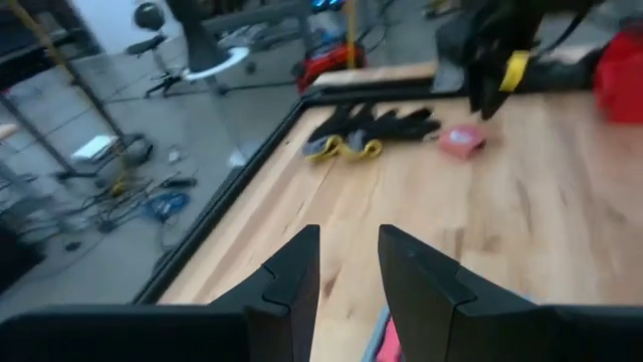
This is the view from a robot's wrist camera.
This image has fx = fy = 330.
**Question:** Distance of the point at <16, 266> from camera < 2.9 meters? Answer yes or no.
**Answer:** yes

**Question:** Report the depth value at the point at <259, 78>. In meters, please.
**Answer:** Looks like 3.8 meters.

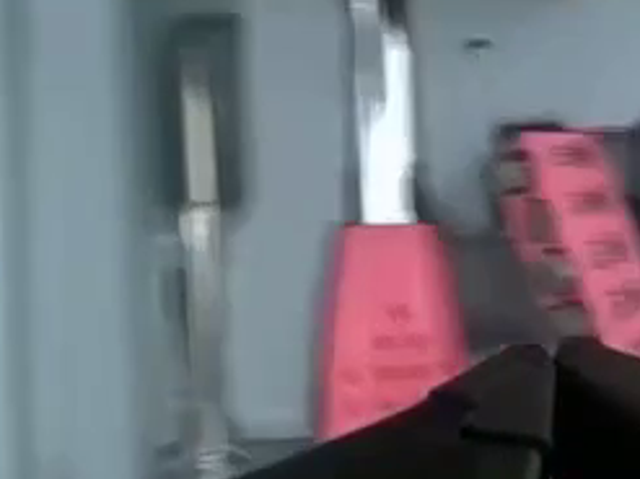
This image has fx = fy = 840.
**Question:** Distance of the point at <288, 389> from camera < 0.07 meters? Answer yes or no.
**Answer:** no

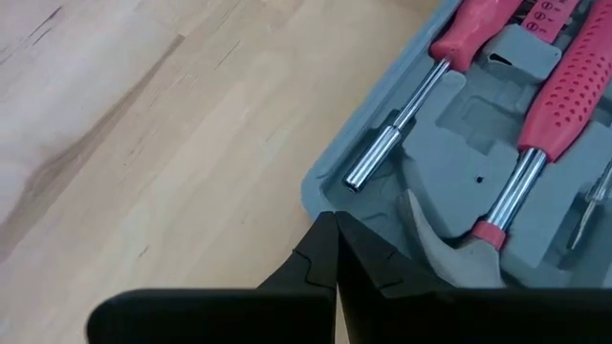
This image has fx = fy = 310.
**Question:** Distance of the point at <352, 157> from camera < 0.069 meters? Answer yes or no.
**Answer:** no

